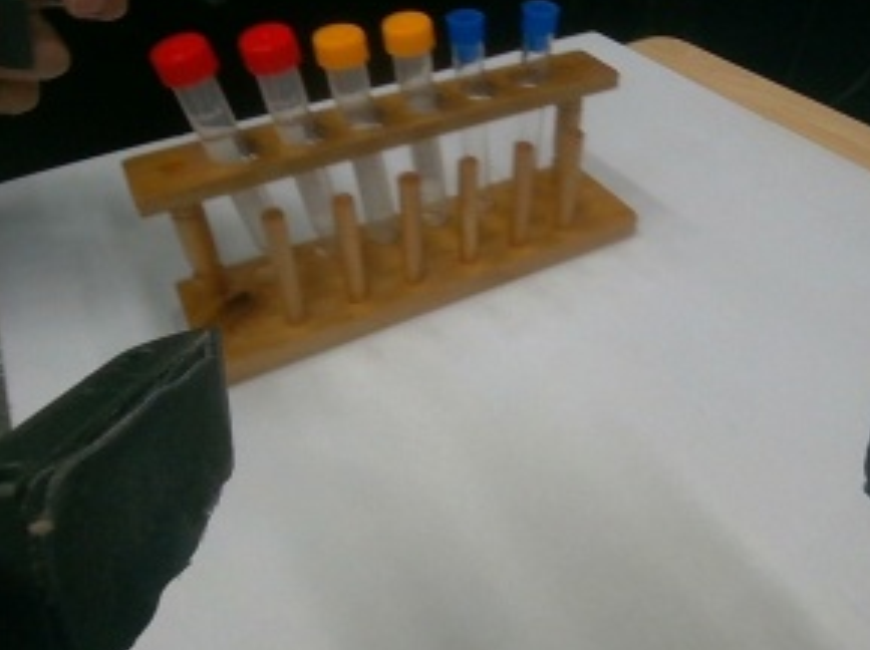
With the red cap at (182, 55) as the goal, is the required motion of the blue cap at (540, 10) to the left or to the right in the image?
Left.
Compared with 1 cm, is the red cap at (182, 55) wider? Yes or no?
Yes.
Which horizontal direction does the blue cap at (540, 10) take toward the wooden rack at (305, 296) in this image, right or left?
Left.
With the wooden rack at (305, 296) as the fixed target, is the blue cap at (540, 10) moved down or up in the image?
Down.
For the wooden rack at (305, 296) to reach the red cap at (182, 55), which vertical direction in the image does it need to move?
Up.
